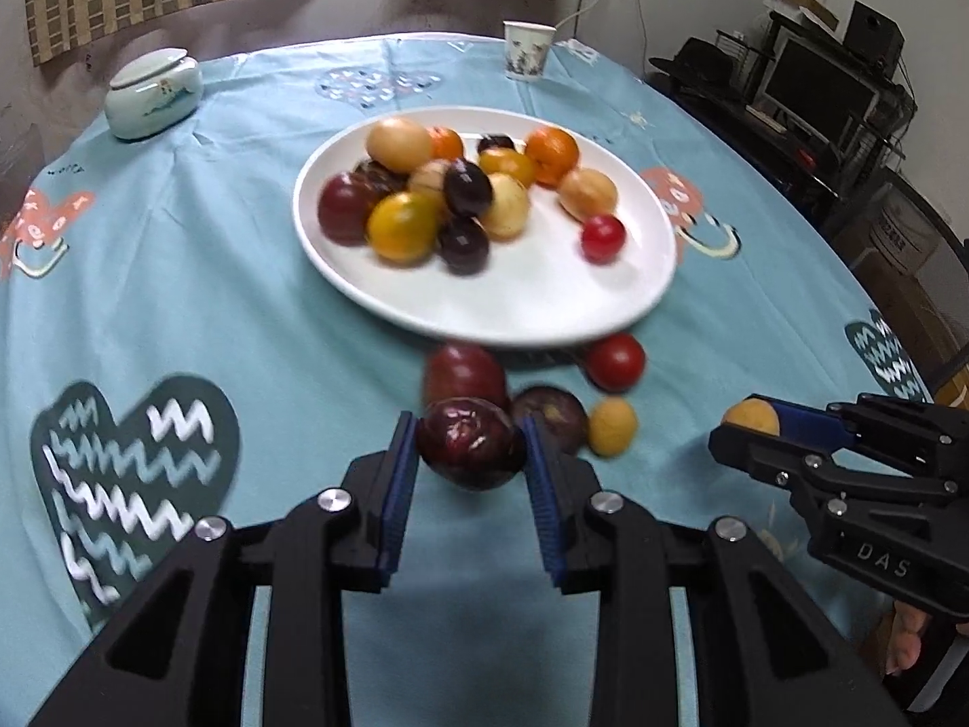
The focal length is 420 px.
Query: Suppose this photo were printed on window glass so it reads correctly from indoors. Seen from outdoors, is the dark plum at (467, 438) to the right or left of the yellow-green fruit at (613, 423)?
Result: right
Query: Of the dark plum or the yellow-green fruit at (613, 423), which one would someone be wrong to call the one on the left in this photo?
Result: the yellow-green fruit
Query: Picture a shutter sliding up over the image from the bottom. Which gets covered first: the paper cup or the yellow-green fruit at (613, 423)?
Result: the yellow-green fruit
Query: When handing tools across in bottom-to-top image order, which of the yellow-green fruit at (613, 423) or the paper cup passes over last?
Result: the paper cup
